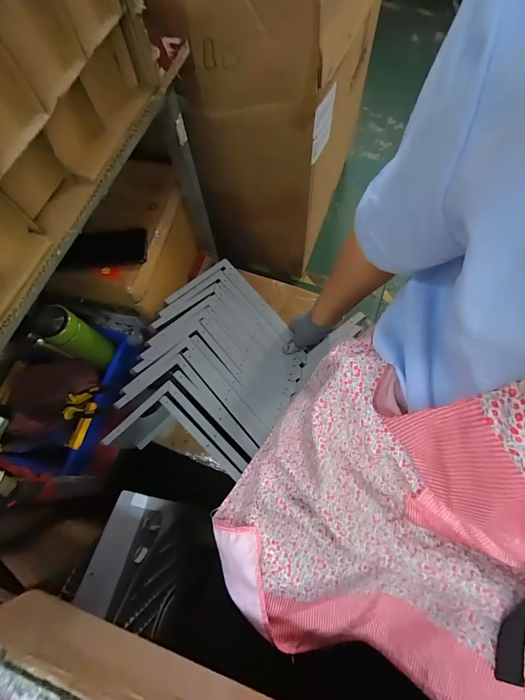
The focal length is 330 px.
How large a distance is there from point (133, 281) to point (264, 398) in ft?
1.01

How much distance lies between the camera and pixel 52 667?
0.800 feet

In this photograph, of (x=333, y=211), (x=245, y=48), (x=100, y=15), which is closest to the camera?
(x=100, y=15)

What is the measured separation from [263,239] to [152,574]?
830 millimetres

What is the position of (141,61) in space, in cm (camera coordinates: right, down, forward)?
(-14.3, -34.0, 38.9)

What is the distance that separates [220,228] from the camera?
0.90 metres

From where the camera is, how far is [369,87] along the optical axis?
1351 mm

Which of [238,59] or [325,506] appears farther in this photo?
[238,59]

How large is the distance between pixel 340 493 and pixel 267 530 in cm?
11.0

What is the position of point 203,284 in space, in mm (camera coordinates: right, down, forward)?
(-120, -132, 667)

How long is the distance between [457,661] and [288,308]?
26.38 inches

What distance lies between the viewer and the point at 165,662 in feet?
0.95

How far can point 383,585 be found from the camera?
1.317 feet

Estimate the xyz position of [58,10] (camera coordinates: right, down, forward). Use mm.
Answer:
(-174, -290, 281)

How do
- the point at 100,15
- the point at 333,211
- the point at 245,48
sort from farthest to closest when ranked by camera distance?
the point at 333,211 → the point at 245,48 → the point at 100,15

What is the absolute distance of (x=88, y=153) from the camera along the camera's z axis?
1.257ft

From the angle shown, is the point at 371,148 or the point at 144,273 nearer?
the point at 144,273

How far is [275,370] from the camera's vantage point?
2.023 ft

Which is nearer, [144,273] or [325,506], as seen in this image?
[325,506]

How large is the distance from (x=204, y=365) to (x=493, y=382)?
503mm

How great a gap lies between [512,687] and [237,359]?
1.708ft

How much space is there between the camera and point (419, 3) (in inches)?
58.51

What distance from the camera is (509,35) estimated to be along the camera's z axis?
0.11m
